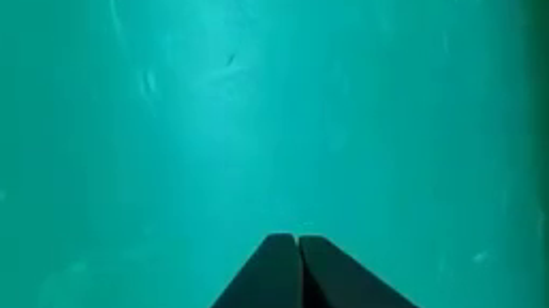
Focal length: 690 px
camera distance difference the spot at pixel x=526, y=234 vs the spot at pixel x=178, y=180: 2 inches.
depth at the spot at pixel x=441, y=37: 12 inches.
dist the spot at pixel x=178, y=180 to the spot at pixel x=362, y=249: 3 inches.
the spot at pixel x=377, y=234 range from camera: 11 inches.
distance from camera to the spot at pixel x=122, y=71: 10 inches.
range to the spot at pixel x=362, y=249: 11 inches.
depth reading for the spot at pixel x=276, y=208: 11 inches.
